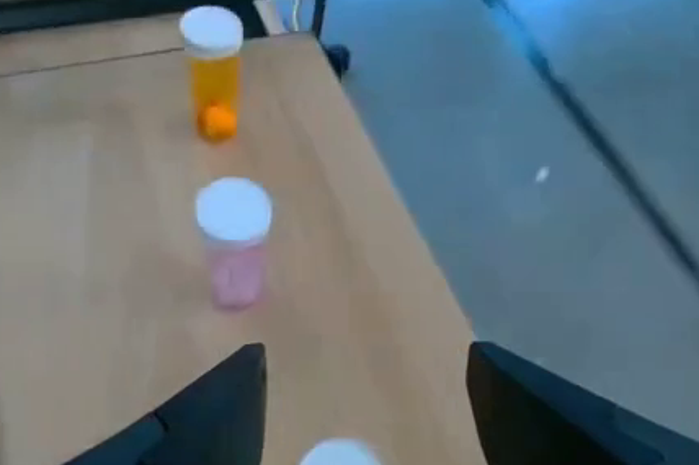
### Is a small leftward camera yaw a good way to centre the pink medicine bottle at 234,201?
Yes

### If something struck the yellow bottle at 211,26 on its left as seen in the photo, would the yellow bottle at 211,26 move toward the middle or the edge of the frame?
The middle

